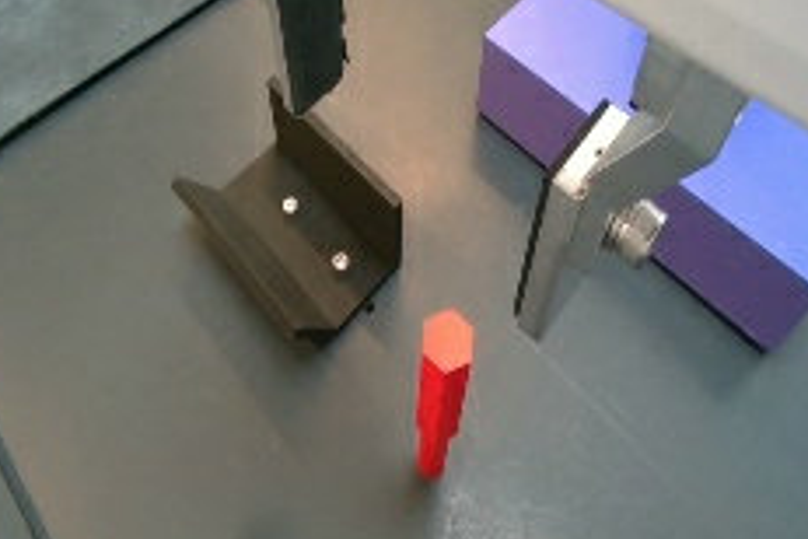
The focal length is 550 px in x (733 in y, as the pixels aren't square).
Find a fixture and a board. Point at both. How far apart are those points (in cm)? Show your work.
Fixture: pixel (302, 236), depth: about 36.1 cm
Board: pixel (571, 68), depth: about 35.8 cm
Gap in the image plane: about 19.6 cm
Depth gap = 36.1 - 35.8 = 0.3 cm
Distance = sqrt(gap in the image plane^2 + depth gap^2) = sqrt(19.6^2 + 0.3^2) = 19.6 cm
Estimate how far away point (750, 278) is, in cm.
31.0
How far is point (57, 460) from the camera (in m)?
0.304
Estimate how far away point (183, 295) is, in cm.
35.0
